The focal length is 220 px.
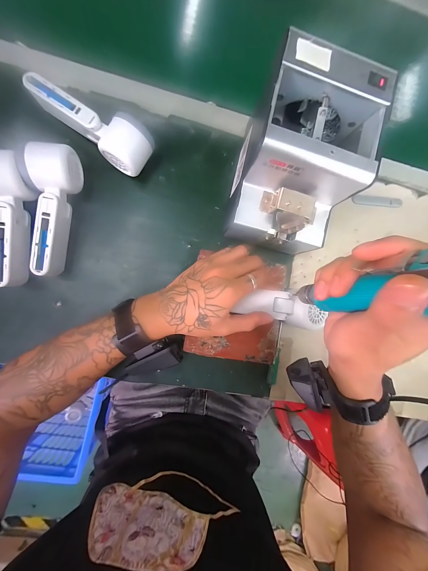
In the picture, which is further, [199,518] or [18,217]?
[18,217]

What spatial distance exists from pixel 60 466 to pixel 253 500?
0.581 m

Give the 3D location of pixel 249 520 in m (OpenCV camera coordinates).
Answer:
(0.057, 0.373, 0.343)

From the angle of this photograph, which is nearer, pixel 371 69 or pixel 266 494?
pixel 371 69

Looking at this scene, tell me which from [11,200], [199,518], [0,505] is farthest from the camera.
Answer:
[11,200]

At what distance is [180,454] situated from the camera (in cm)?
39.1

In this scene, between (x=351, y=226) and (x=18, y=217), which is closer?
(x=18, y=217)

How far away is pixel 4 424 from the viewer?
0.747ft

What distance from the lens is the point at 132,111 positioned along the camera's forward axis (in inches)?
12.32

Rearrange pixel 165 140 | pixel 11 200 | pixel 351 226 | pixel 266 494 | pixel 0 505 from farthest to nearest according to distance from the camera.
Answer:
pixel 266 494
pixel 351 226
pixel 165 140
pixel 11 200
pixel 0 505

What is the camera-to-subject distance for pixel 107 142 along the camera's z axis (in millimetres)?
280

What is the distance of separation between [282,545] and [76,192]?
162.0cm

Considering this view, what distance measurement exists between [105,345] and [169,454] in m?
0.277

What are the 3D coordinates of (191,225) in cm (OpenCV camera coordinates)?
(-3.5, -9.4, 34.1)

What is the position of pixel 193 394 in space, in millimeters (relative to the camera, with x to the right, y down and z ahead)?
(-42, 221, 436)

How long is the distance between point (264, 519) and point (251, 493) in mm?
33

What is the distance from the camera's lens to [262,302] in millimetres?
282

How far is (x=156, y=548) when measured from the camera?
0.645 ft

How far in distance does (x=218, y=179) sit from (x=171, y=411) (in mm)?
427

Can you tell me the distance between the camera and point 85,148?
0.309m

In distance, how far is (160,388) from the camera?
448mm

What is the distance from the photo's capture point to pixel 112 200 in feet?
1.037

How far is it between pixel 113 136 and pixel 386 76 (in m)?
0.310
